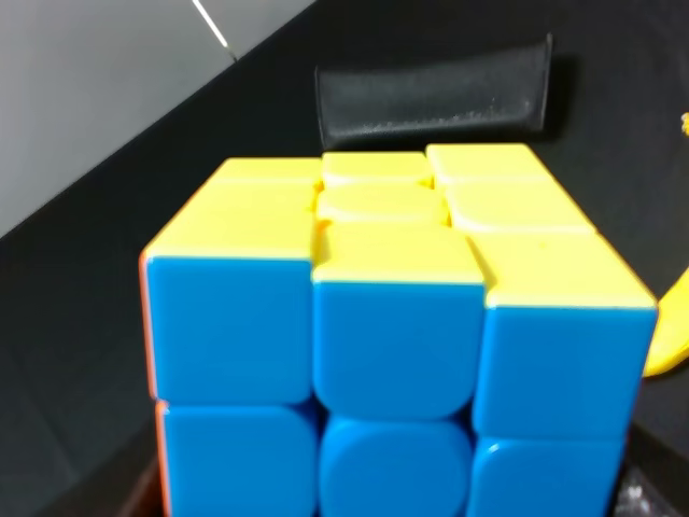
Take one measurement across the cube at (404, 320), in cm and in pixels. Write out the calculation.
Real size: about 1.8 cm
Opposite edges: (313, 320), (481, 320)
Size in the image = 481 - 313 = 168 px
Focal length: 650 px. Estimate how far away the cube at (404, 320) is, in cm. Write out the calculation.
Depth = focal length * real size / size in the image = 650 * 1.8 / 168 = 7.0 cm
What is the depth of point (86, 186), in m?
0.585
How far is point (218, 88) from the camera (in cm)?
58.3
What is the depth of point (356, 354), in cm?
7.1
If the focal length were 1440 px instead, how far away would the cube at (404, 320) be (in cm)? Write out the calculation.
Depth = focal length * real size / size in the image = 1440 * 1.8 / 168 = 15.4 cm
